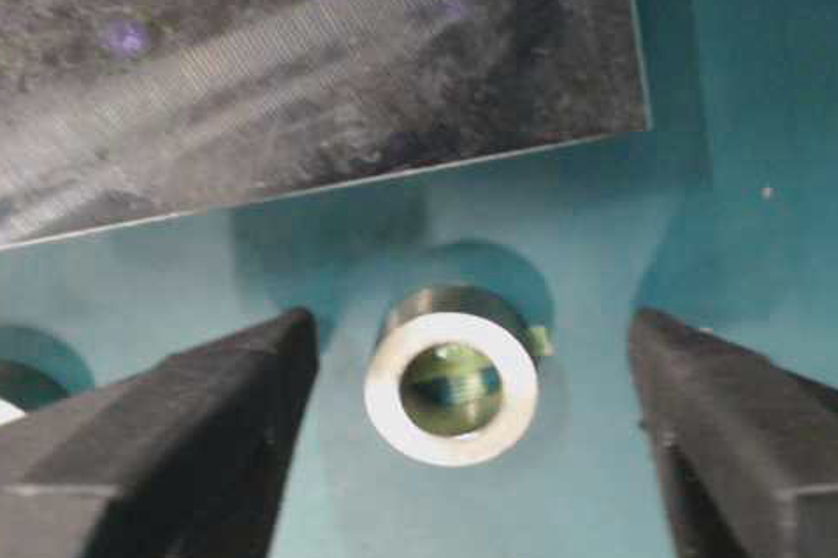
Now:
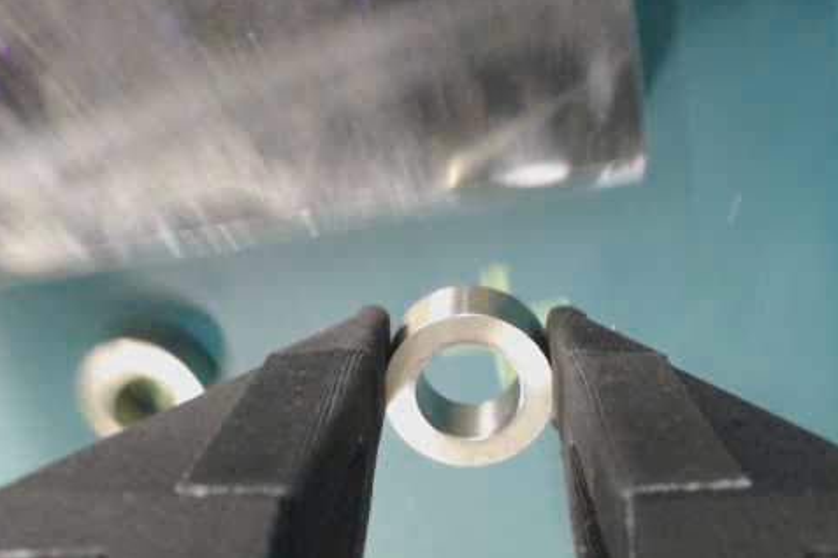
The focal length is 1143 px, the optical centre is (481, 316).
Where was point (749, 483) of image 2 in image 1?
on the gripper
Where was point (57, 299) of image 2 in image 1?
out of view
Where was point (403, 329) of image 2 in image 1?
moved
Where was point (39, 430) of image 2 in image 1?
out of view
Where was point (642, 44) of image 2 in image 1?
out of view
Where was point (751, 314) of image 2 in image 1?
[795, 341]
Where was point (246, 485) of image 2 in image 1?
on the gripper
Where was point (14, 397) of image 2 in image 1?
out of view
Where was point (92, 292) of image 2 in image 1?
out of view
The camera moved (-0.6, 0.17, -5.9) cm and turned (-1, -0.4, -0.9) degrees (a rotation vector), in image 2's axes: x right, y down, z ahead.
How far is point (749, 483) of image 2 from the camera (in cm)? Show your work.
In image 1: it moves with the camera, so can't triangulate
Depth ≈ 9.1 cm
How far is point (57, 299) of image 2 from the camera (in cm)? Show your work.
In image 1: out of view, so can't triangulate
Depth ≈ 23.1 cm
